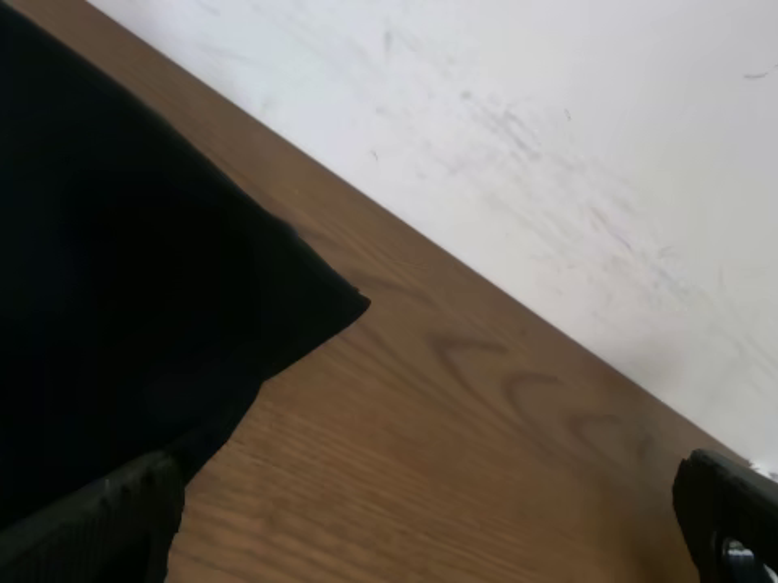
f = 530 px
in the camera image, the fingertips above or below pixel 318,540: Above.
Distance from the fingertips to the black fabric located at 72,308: 21 centimeters.
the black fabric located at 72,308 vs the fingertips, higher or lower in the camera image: Higher.
